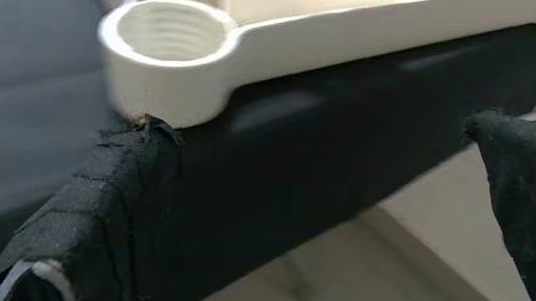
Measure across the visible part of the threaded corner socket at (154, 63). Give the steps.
Physical size: about 5.3 cm
Opposite edges: (105, 63), (227, 63)
Size in pixels = 227 - 105 = 122 px
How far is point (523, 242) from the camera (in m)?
0.082
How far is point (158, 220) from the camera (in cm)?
8.9
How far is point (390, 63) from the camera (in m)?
0.299
